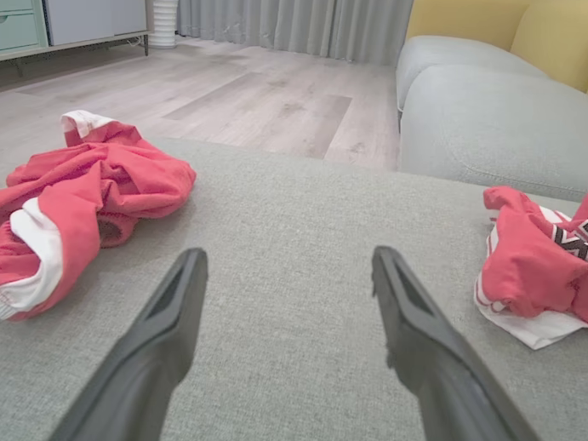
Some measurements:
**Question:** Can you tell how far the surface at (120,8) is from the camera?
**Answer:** 8.1 feet.

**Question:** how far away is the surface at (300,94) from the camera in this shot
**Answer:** 7.6 feet.

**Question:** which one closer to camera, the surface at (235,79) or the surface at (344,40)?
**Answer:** The surface at (235,79).

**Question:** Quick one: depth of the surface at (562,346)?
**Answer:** 0.8 feet.

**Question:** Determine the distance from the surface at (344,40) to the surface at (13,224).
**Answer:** 12.1 feet.

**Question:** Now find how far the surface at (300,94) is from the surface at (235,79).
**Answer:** 1.5 feet.

